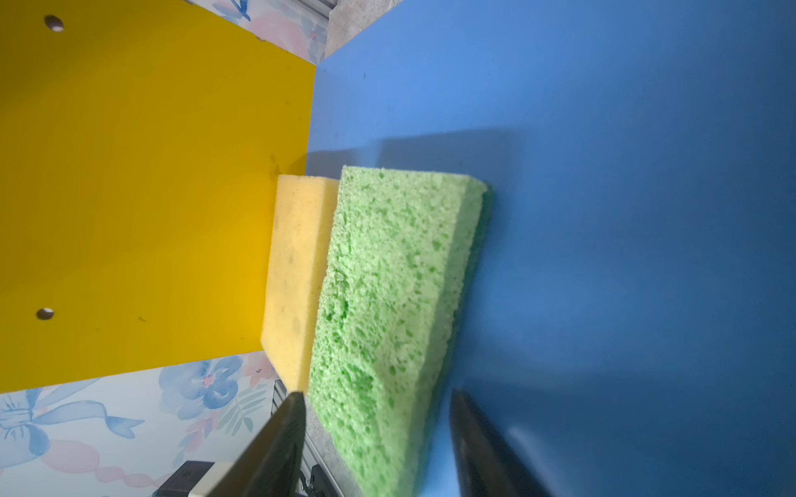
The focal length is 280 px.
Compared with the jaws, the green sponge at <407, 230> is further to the right in the image.
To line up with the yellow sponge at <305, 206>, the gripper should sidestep left.
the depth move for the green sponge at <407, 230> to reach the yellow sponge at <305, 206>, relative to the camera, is farther
